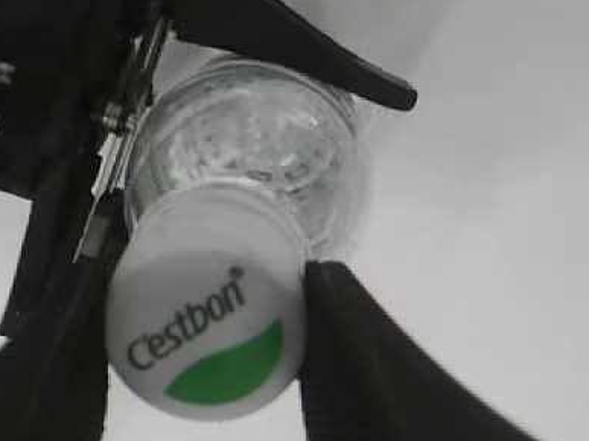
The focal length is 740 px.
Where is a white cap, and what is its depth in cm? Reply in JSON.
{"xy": [206, 315], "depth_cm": 10.7}
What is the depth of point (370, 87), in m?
0.202
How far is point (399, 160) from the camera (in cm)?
27.8
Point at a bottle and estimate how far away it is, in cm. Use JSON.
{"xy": [192, 289], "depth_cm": 10.7}
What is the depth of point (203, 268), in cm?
10.7
